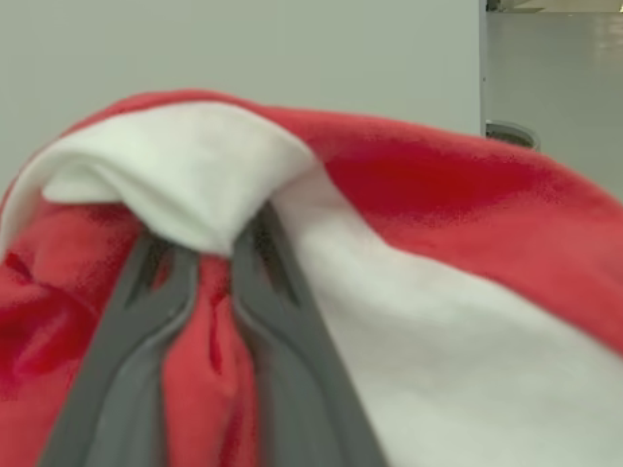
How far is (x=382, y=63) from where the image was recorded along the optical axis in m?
0.944

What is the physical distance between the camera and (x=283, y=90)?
2.615ft

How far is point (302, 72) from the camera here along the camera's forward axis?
2.684 feet

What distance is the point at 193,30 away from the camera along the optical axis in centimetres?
67.3

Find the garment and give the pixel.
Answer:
[474,358]

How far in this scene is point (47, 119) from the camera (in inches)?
22.31

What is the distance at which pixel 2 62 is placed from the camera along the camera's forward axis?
1.710 feet

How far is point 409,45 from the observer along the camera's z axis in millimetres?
986

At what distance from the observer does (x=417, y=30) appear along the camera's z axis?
0.995m
